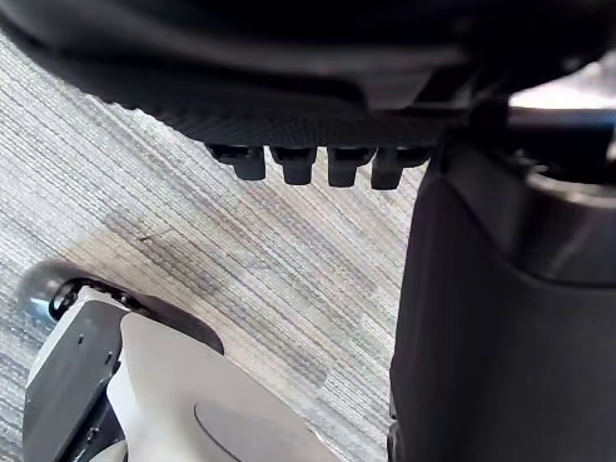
<question>Estimate the distance between the camera and the spot at pixel x=229, y=127.
A) 3.4 centimeters
B) 11.0 centimeters
C) 6.1 centimeters</question>
<answer>C)</answer>
<question>Along the viewing direction, how far away is the spot at pixel x=123, y=140?
A) 41.5 centimeters
B) 22.6 centimeters
C) 6.7 centimeters
D) 12.3 centimeters</question>
<answer>A)</answer>
<question>I need to know: is the spot at pixel x=227, y=246 over 20 centimeters from the camera?
A) No
B) Yes</question>
<answer>B)</answer>
<question>how much behind the spot at pixel x=277, y=127 is the spot at pixel x=87, y=376
A) 54.8 centimeters
B) 20.3 centimeters
C) 12.3 centimeters
D) 33.3 centimeters</question>
<answer>B)</answer>
<question>Figure out whether the spot at pixel x=248, y=427 or the spot at pixel x=124, y=173 is nearer the camera.
A) the spot at pixel x=124, y=173
B) the spot at pixel x=248, y=427</question>
<answer>B)</answer>
<question>For the log: distance between the spot at pixel x=87, y=376 and the spot at pixel x=123, y=140?
A) 14.9 centimeters
B) 8.7 centimeters
C) 5.1 centimeters
D) 25.4 centimeters</question>
<answer>D)</answer>
